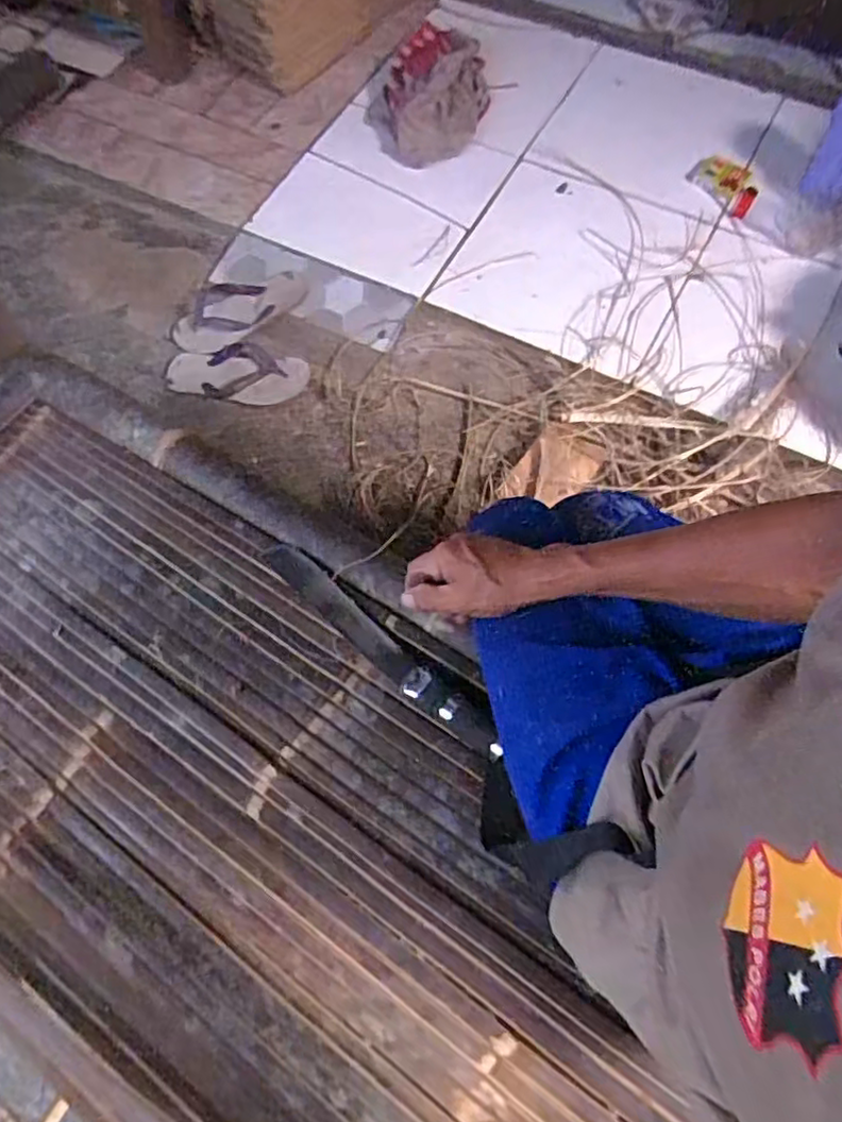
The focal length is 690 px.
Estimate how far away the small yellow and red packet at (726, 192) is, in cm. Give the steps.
Edge pixels: (698, 162), (751, 208)
True span ≈ 13.0 cm
Span in the image = √((751 - 698)² + (208 - 162)²) = 70 px
Distance = focal length × true span / span in the image = 690 × 13.0 / 70 = 128.1 cm
